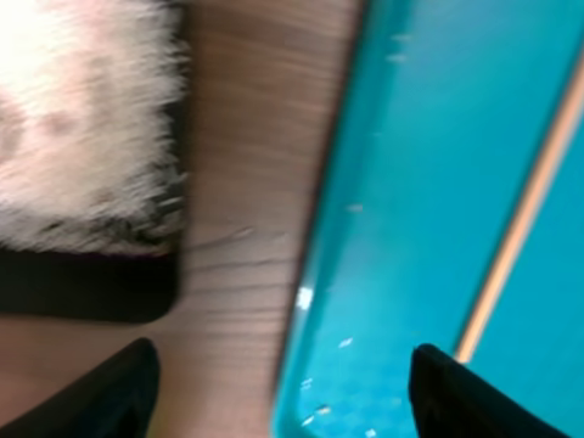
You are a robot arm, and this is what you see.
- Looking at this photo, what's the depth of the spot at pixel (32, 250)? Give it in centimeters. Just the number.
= 18.3
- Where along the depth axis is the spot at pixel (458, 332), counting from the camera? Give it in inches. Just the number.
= 8.5
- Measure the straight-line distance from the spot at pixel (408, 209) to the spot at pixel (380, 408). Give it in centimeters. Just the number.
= 13.0
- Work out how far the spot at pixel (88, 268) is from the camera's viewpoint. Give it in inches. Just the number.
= 7.2
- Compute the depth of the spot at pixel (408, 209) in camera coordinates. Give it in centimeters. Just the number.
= 18.5
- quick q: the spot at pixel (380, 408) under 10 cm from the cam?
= no
